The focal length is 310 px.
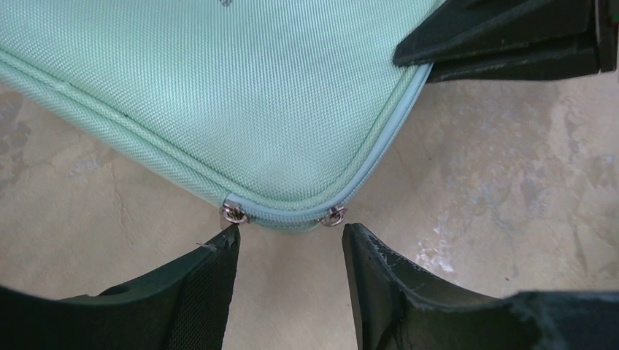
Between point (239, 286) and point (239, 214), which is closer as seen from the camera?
point (239, 214)

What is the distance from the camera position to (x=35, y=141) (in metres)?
0.227

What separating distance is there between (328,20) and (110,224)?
0.197 metres

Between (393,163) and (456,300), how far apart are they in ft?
0.600

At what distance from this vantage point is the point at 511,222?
9.25 inches

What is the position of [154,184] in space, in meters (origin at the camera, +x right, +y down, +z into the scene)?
(-0.115, 0.005, 0.225)

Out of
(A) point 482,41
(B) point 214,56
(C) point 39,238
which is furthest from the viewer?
(C) point 39,238

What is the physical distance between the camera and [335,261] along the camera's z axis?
22.1cm

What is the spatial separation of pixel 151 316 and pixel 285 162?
96 mm

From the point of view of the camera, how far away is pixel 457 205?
0.235m

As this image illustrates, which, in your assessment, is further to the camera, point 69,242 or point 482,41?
point 69,242

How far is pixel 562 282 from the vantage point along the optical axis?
0.227 m

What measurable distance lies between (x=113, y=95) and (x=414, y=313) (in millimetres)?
158

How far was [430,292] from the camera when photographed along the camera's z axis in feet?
0.238

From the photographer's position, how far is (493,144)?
0.814ft

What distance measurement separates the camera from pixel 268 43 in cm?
15.8

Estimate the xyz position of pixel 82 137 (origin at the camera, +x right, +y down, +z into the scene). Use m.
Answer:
(-0.171, -0.030, 0.230)
